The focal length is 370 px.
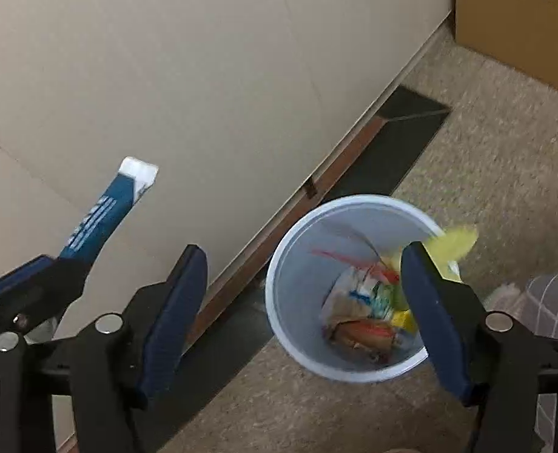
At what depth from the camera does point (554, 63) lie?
65.8cm

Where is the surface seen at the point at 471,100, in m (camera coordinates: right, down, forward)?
(0.470, -0.291, 0.787)

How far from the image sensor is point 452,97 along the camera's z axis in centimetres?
80.7

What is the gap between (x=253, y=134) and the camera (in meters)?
0.57

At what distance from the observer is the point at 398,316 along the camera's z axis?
619 millimetres

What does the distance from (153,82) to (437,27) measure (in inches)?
33.66

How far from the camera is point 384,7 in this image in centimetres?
60.0

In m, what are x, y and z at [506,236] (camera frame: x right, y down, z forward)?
(0.452, 0.038, 0.656)

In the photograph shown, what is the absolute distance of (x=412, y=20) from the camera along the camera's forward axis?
0.69m

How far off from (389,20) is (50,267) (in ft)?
2.39

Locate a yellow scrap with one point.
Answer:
(457,242)

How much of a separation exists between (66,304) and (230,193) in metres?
0.49

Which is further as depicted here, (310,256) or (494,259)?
(494,259)

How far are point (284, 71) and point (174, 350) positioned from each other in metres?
0.51

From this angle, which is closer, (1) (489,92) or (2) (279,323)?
(2) (279,323)

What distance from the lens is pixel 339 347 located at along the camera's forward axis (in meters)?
0.63

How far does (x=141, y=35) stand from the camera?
340mm
